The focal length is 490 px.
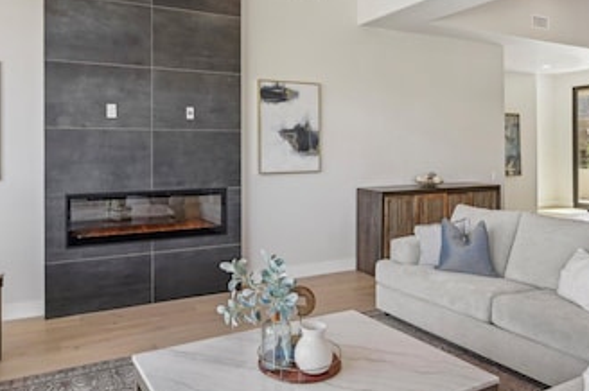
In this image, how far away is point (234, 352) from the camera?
2290 millimetres

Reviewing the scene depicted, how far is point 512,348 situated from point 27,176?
12.2 feet

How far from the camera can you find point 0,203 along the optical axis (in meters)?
3.81

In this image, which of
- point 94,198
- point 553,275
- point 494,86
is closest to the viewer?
point 553,275

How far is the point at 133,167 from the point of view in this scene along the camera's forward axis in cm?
421

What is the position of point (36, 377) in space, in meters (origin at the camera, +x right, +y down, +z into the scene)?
(-1.53, 1.07, 2.88)

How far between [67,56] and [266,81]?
1.92 metres

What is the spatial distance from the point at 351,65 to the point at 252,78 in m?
1.26

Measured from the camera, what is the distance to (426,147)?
20.2 feet

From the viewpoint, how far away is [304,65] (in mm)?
5177

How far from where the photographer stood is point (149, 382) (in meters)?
1.99

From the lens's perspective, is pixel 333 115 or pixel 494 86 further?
pixel 494 86

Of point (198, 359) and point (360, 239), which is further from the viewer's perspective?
point (360, 239)

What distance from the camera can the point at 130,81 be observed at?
414 cm

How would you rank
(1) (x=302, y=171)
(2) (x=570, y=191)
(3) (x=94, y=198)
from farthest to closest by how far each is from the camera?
(2) (x=570, y=191) > (1) (x=302, y=171) > (3) (x=94, y=198)

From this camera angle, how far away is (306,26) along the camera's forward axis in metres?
5.15

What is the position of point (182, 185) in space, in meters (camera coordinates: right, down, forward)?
(-1.04, -0.10, 4.45)

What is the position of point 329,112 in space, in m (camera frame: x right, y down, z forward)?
(0.37, -0.93, 5.37)

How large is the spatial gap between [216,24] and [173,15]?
0.42 m

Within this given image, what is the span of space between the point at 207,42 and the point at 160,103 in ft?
2.47

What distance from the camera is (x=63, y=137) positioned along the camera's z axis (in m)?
3.89

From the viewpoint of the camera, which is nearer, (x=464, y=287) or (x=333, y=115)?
(x=464, y=287)

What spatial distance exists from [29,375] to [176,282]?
5.49ft
